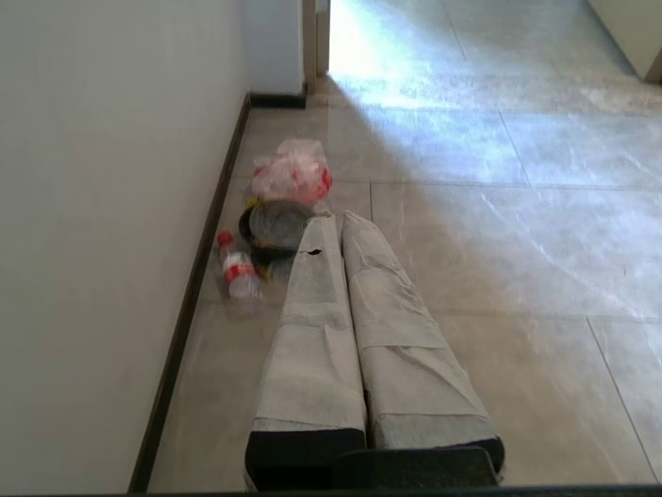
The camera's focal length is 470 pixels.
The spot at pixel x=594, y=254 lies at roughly 105.9 cm from the camera.
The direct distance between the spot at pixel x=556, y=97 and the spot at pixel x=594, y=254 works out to 71.4 cm.
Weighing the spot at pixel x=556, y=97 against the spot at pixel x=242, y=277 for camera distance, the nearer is the spot at pixel x=242, y=277.
